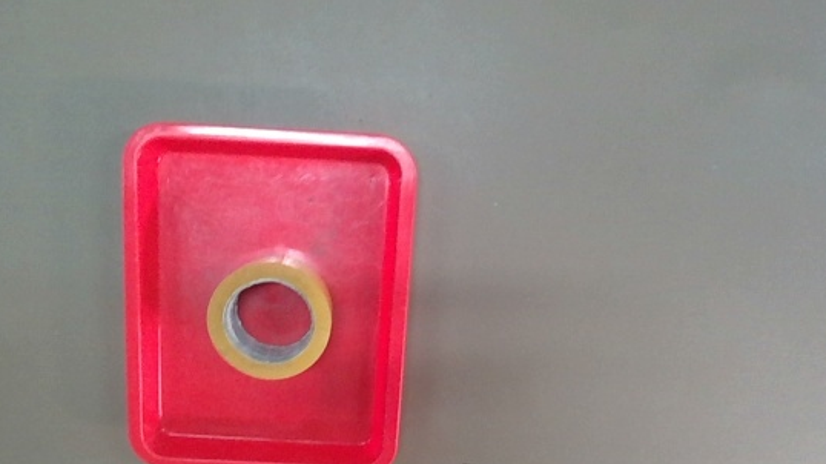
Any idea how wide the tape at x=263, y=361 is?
11.2 centimetres, roughly.
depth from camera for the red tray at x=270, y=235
Roughly 57.6 centimetres from the viewpoint.
